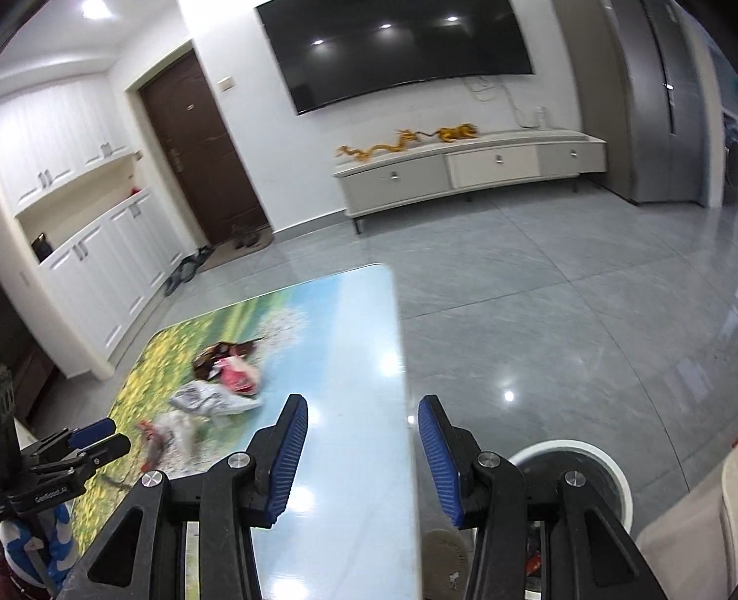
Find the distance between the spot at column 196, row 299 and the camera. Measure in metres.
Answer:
About 1.92 m
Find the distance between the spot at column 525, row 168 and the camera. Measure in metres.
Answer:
About 1.58 m
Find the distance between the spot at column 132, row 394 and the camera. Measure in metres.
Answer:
About 0.44 m
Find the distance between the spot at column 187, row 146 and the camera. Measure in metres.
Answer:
About 2.23 m
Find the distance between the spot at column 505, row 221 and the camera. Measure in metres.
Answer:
About 1.52 m
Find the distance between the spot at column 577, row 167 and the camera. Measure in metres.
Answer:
About 1.53 m
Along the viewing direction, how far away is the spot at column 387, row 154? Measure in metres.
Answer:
About 1.69 m
